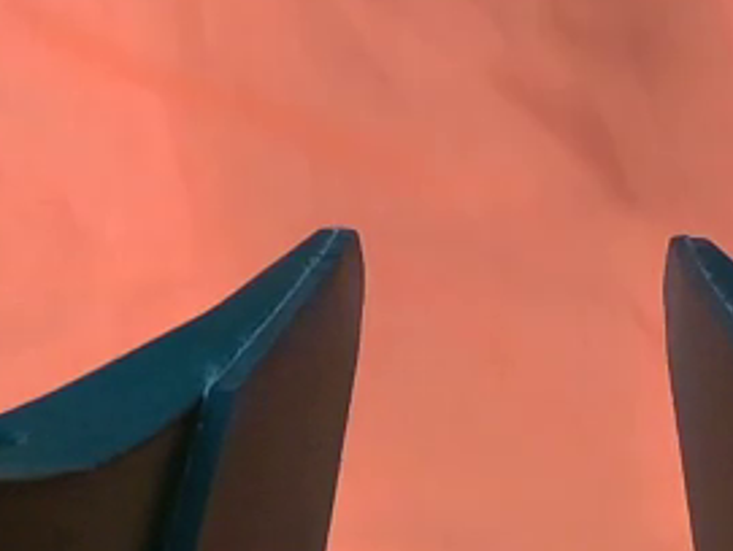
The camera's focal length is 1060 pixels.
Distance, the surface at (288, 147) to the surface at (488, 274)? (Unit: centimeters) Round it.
7 cm
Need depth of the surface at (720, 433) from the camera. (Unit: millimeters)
103 mm
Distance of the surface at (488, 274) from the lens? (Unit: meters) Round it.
0.28 m
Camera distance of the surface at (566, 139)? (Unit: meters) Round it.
0.26 m
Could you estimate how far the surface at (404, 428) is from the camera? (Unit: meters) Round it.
0.30 m
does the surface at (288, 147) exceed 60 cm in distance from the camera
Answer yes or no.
no
